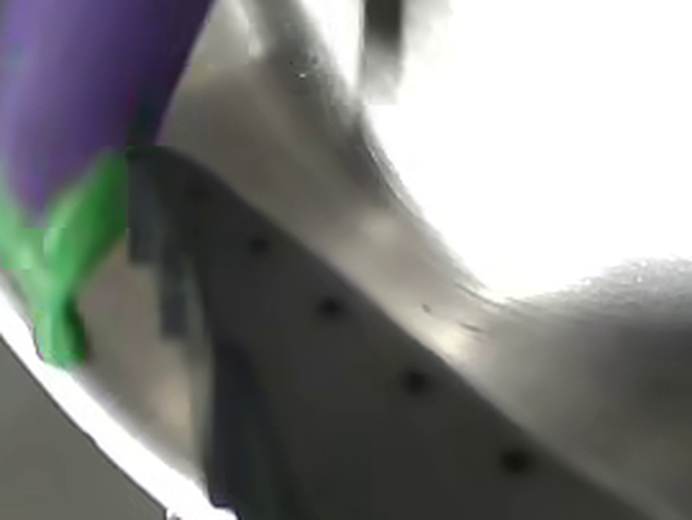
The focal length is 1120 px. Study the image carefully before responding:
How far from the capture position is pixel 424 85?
24.2 cm

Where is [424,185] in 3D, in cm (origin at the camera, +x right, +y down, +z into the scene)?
(1.8, -1.7, 25.3)

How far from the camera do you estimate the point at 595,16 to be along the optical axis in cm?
21.5

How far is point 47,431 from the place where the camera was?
0.420m

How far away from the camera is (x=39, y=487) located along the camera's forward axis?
0.446 metres

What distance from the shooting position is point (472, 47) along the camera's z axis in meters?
0.233

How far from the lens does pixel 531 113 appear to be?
0.234 meters

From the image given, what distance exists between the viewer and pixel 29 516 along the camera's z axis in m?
0.467

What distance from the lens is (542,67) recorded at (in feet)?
0.745

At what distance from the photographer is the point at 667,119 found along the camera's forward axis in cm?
21.8
